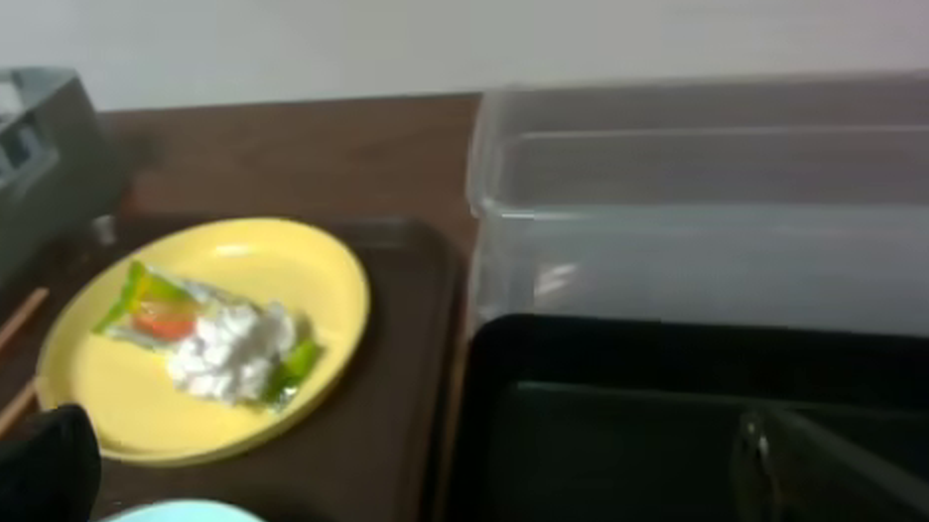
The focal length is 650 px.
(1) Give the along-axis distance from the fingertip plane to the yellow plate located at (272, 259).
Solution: about 30.8 cm
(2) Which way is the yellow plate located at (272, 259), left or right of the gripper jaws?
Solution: left
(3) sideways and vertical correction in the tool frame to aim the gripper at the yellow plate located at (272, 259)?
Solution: left 8.7 cm, down 12.8 cm
